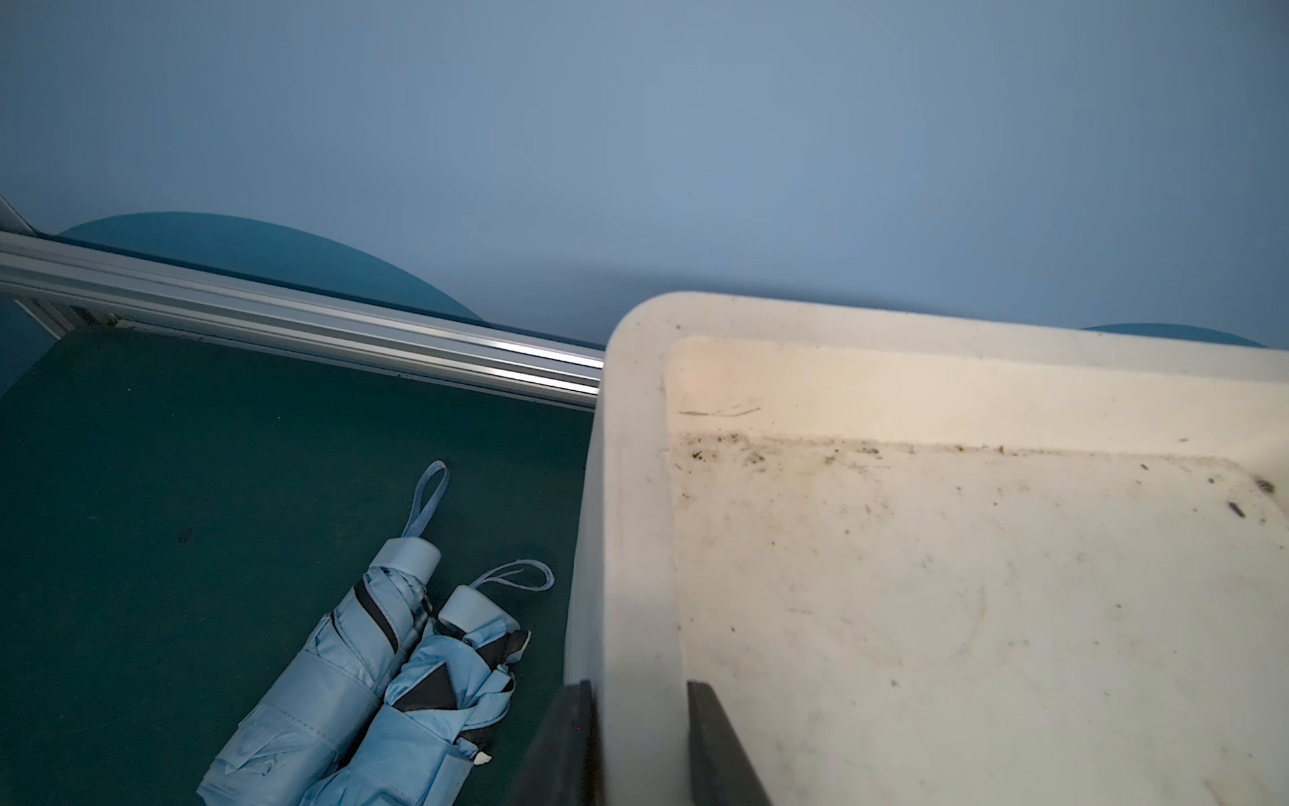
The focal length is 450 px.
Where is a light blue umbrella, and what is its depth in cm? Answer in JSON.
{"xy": [293, 737], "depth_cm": 23.5}
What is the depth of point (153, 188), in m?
0.317
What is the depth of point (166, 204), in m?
0.327
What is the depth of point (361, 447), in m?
0.374
